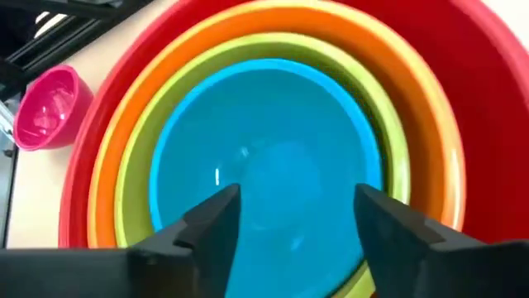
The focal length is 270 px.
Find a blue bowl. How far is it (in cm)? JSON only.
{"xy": [264, 182], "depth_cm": 22.1}
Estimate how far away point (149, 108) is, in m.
0.207
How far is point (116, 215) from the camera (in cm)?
18.6
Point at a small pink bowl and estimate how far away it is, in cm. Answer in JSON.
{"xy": [50, 105], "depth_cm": 37.8}
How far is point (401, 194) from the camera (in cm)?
12.7
